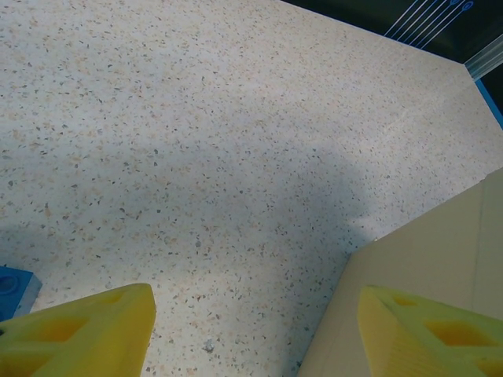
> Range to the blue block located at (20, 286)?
The blue block located at (20, 286) sits 5.8in from the camera.
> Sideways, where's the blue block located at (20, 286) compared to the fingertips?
Laterally, the blue block located at (20, 286) lies away from the gripper tips by 4.5in to the left.
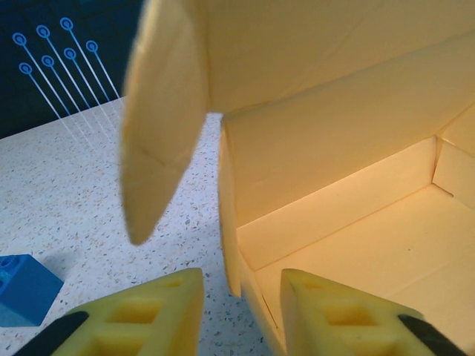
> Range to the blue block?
The blue block sits 7.4in from the camera.
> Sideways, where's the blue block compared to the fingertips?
Laterally, the blue block lies away from the gripper tips by 5.5in to the left.
